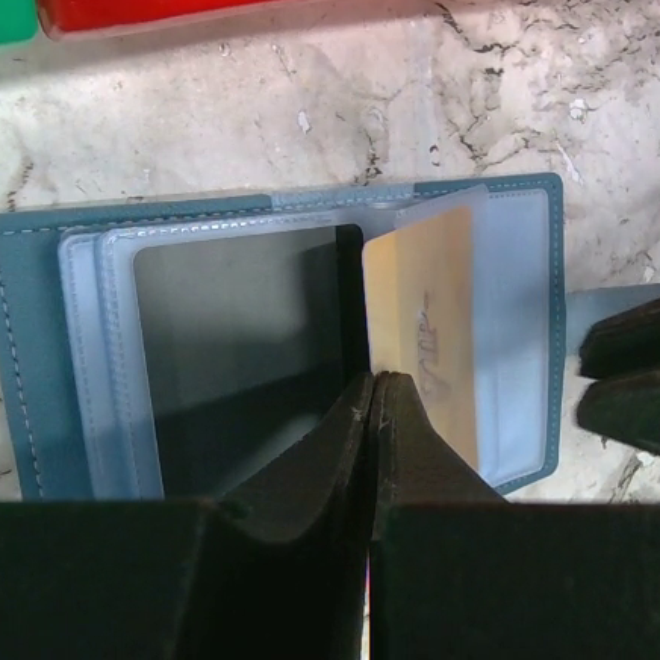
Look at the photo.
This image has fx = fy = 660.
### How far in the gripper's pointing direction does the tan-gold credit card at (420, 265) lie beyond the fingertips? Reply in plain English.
2.9 centimetres along the approach axis.

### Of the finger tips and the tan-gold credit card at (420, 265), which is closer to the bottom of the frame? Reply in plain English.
The finger tips are nearer the bottom of the frame than the tan-gold credit card at (420, 265).

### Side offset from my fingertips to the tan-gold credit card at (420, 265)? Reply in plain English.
My estimate is 1.0 centimetres to the right.

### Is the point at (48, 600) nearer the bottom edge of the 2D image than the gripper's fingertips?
Yes.

